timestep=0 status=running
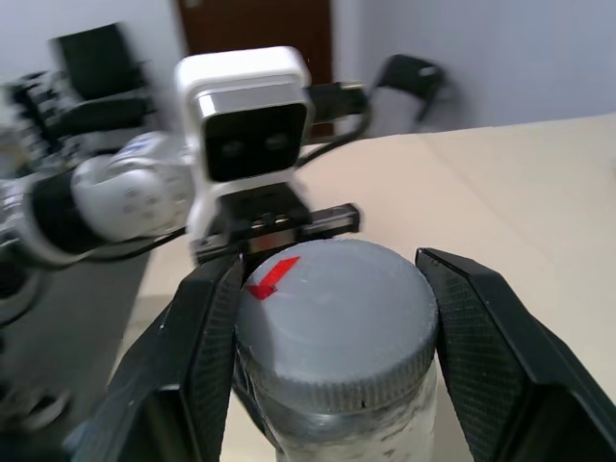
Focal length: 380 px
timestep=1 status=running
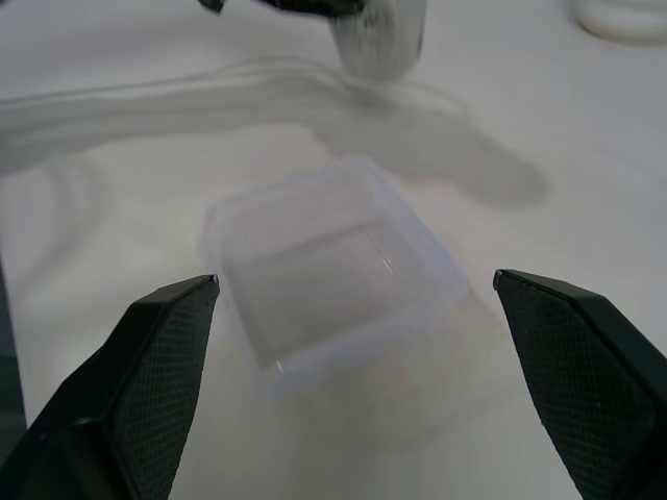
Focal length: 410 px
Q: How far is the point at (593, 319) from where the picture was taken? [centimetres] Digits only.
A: 6.9
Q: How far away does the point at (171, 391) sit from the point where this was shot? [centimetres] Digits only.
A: 7.3
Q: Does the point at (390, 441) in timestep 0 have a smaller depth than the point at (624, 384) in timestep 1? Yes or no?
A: No.
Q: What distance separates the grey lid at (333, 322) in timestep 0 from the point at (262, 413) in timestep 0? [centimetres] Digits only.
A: 2.9
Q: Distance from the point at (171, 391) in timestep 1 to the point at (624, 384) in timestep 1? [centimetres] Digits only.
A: 7.4
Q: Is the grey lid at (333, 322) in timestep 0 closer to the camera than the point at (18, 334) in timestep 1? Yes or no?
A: Yes.
